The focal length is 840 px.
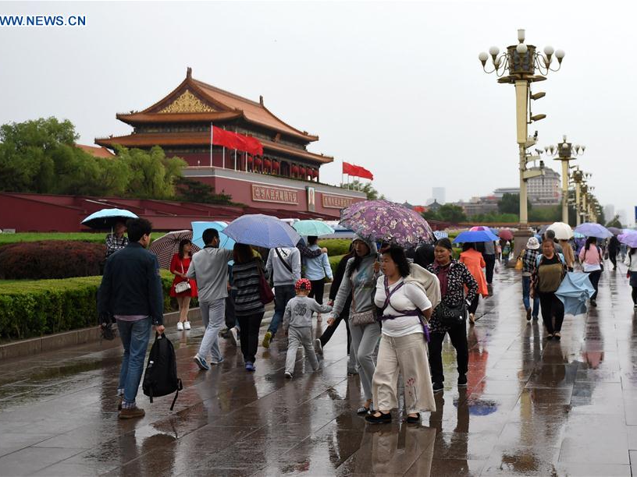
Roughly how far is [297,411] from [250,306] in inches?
81.6

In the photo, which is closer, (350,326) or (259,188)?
(350,326)

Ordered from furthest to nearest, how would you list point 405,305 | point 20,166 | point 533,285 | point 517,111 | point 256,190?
point 256,190
point 20,166
point 517,111
point 533,285
point 405,305

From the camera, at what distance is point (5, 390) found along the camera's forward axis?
7.68m

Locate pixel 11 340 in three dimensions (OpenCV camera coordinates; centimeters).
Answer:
(-371, 124, 1010)

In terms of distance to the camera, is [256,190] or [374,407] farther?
[256,190]

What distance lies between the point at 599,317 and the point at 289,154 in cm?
5212

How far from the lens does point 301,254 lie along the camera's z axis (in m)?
11.9

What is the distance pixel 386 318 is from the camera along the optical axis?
6193 millimetres

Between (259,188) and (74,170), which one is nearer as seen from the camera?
(74,170)

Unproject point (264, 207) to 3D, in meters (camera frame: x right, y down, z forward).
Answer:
(-3.44, -1.95, 53.02)

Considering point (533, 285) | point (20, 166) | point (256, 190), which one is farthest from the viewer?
point (256, 190)

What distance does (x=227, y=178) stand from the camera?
4992cm

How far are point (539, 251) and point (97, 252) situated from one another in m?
10.4

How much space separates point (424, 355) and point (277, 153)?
5745 centimetres

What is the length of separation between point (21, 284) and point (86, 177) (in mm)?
27251

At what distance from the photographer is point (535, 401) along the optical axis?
6.96 metres

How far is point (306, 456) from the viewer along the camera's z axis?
5.33 meters

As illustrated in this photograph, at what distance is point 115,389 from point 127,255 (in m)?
1.74

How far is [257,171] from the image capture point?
60173mm

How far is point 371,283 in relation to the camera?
6845 millimetres

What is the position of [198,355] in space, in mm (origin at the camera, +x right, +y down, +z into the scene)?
(-1245, 1221, 8699)

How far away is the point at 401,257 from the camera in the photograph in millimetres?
6213
